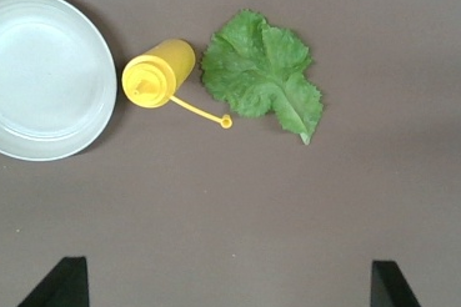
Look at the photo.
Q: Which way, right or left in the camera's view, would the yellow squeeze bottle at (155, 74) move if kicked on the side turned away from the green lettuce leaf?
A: Right.
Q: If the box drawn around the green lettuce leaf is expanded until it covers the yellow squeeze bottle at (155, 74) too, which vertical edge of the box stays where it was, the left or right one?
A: Right.
